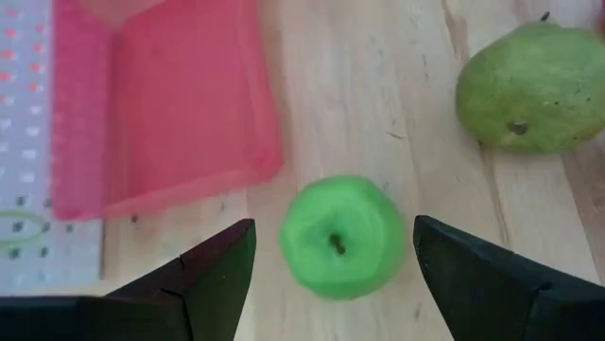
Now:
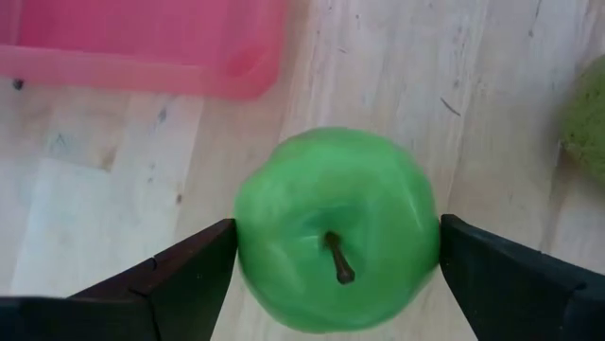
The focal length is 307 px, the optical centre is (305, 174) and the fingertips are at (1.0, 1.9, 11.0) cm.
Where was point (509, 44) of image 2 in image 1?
[417, 86]
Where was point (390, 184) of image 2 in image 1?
[358, 199]
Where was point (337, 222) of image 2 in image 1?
[335, 228]
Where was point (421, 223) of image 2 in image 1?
[381, 214]
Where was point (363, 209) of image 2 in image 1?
[347, 217]
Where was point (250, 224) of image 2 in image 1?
[291, 240]
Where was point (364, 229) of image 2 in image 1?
[351, 228]
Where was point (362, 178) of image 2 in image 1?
[342, 201]
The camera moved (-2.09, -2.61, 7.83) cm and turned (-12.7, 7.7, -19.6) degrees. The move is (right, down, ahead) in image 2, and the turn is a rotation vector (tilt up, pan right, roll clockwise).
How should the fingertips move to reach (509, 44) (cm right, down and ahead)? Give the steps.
Match in image 1: (417, 86)
Lens distortion: small
With the camera's turn undone = (417, 86) rotated by (12.7, -7.7, 19.6) degrees = (414, 52)
Disparity in x = 414 - 509 = -95 px
Pixels from centre = 414 - 305 = 109 px
Depth = (focal length · move right - pixels from centre · move ahead) / disparity = (307 · (-2.09) - 109 · 7.83) / (-95) = (-641.63 - 853.47) / (-95) = -1495.1 / (-95) = 15.7 cm
Right of the camera ≈ 10.6 cm
Down from the camera ≈ -6.8 cm
Offset = (right, down, depth) - fingertips = (10.6, -6.8, 15.7) - (1.0, 1.9, 11.0) = (9.6, -8.7, 4.7) cm
Between the fingers? no
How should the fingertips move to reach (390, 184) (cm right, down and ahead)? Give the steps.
Match in image 1: (358, 199)
Lens distortion: small
With the camera's turn undone = (358, 199) rotated by (12.7, -7.7, 19.6) degrees = (317, 141)
Disparity in x = 317 - 390 = -73 px
Pixels from centre = 317 - 305 = 12 px
Depth = (focal length · move right - pixels from centre · move ahead) / disparity = (307 · (-2.09) - 12 · 7.83) / (-73) = (-641.63 - 93.96) / (-73) = -735.59 / (-73) = 10.1 cm
Right of the camera = (x - centre x) · depth / focal length = (390 - 305) · 10.1 / 307 = 2.8 cm
Down from the camera = (y - centre y) · depth / focal length = (184 - 174) · 10.1 / 307 = 0.3 cm
Offset = (right, down, depth) - fingertips = (2.8, 0.3, 10.1) - (1.0, 1.9, 11.0) = (1.8, -1.6, -0.9) cm
Between the fingers? maybe
